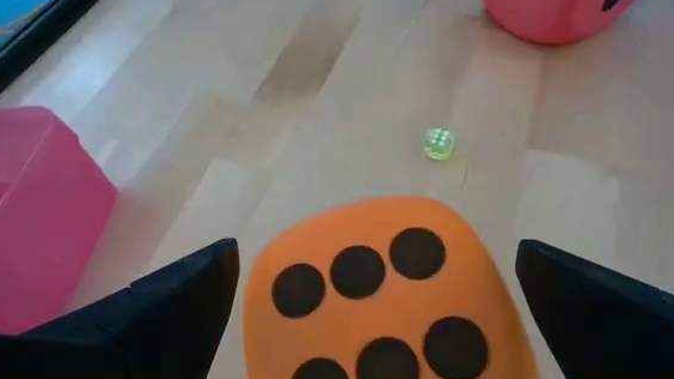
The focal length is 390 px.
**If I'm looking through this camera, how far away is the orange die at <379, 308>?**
roughly 5.2 in

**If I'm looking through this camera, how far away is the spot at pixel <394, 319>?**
roughly 5.1 in

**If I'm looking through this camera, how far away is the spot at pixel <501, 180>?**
roughly 9.4 in

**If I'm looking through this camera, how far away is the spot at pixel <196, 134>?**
roughly 11.6 in

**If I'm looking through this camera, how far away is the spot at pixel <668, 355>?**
roughly 2.5 in

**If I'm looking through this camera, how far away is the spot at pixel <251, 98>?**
roughly 12.1 in

